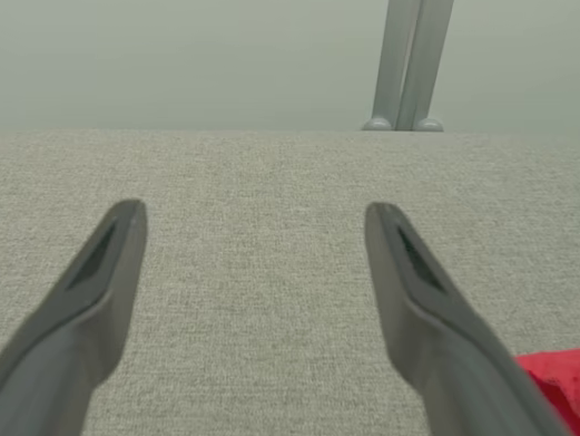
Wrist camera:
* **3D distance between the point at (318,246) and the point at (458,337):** 202 mm
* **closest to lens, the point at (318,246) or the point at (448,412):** the point at (448,412)
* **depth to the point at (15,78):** 653 mm
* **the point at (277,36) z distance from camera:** 651 mm
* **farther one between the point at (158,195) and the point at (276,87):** the point at (276,87)
